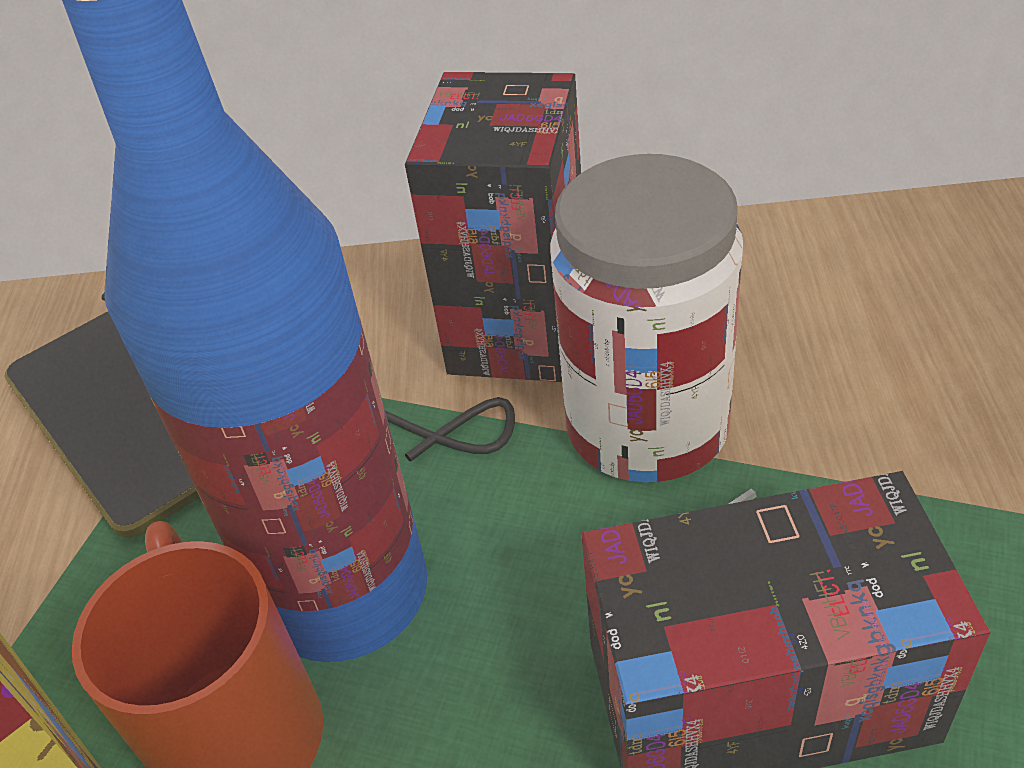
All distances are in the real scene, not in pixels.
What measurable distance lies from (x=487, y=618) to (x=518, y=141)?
0.681 feet

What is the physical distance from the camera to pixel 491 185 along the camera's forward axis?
0.472 metres

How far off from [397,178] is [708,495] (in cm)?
146.3

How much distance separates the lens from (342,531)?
39.9cm

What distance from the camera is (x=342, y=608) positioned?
42.9cm

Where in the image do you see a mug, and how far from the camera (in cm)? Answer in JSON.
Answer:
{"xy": [186, 646], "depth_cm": 43.4}

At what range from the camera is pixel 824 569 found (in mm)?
370

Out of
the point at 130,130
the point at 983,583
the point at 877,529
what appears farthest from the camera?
the point at 983,583

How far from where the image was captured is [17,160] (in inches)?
79.94

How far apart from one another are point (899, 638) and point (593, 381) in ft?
0.547

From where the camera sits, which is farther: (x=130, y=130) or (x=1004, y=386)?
(x=1004, y=386)

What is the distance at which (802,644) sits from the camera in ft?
1.152

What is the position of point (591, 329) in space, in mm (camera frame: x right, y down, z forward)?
(32, -22, 439)

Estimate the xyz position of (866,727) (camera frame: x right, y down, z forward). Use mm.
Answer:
(126, 122, 385)

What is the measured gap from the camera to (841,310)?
22.55 inches

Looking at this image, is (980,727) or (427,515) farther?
(427,515)

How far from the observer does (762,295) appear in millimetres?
587

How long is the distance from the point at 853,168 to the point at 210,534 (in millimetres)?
1501
